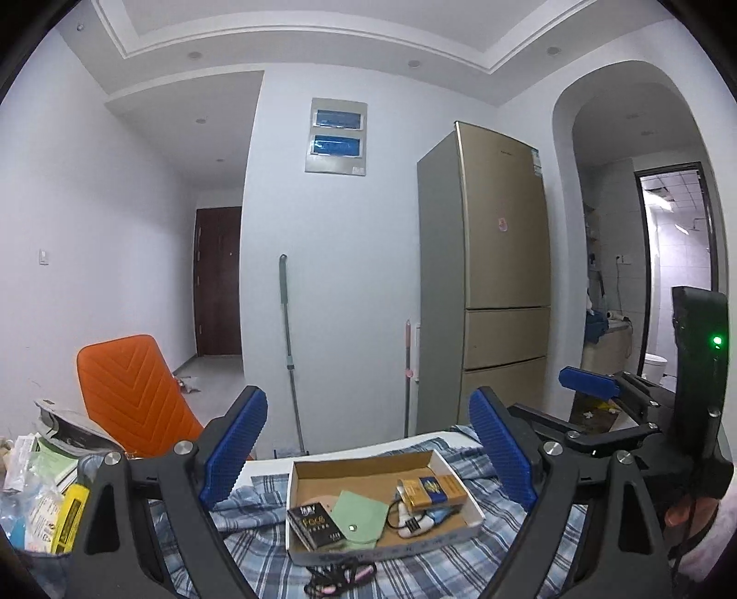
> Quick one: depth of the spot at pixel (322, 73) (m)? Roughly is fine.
1.3 m
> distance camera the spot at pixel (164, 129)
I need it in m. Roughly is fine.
1.6 m
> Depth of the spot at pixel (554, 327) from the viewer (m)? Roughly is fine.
1.4 m
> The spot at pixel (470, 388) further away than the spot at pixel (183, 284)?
No
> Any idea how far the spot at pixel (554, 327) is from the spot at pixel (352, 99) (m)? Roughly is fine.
1.8 m
